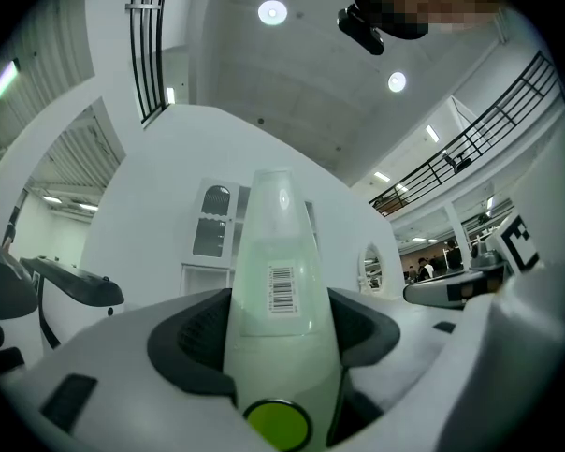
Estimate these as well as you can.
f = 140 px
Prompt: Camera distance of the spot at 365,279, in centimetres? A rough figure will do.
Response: The spot at 365,279 sits about 147 cm away.

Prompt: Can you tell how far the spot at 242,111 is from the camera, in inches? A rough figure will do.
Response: That's 141 in.

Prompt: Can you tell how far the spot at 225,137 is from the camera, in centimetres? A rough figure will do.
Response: Maybe 154 cm.

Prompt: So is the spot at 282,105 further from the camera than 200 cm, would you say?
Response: yep

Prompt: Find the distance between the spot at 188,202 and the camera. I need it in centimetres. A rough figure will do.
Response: I'd say 104 cm.

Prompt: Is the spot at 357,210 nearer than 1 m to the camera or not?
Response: nope

